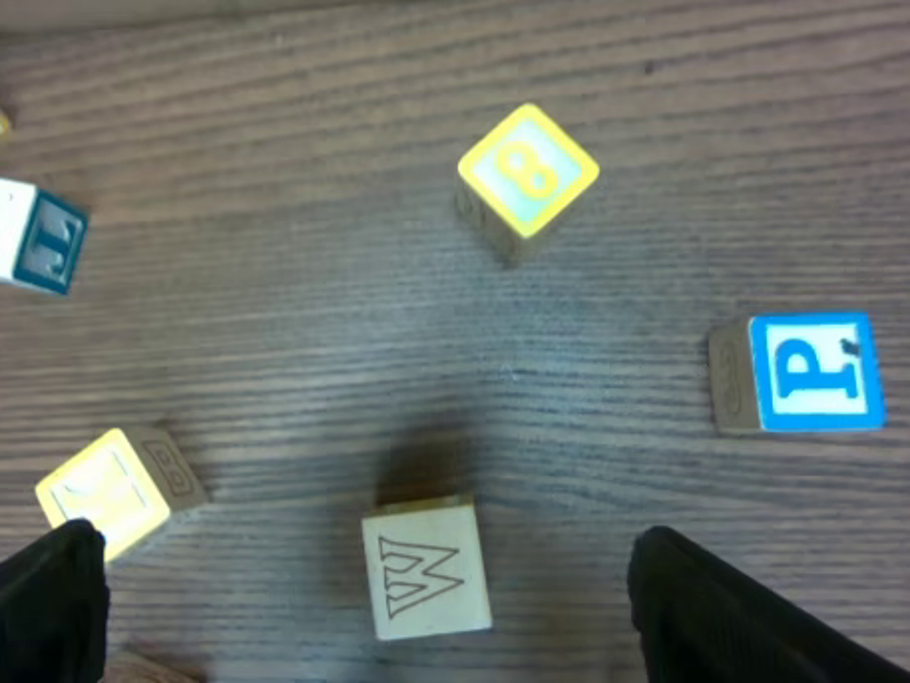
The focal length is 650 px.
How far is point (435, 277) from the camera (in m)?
0.206
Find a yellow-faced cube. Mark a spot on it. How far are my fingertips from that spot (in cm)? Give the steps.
Where the fingertips would meet: pixel (383, 559), depth ≈ 9.5 cm
Yellow-faced cube: pixel (112, 488), depth ≈ 17.4 cm
Ahead = object depth − fingertip depth = 17.4 − 9.5 = 7.9 cm
Right of the fingertips ≈ -7.4 cm
Down from the fingertips ≈ 1.0 cm
Distance = √(ahead² + right² + down²) = √(7.9² + (-7.4)² + 1.0²) = 10.9 cm
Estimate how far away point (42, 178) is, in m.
0.229
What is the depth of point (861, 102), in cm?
20.0
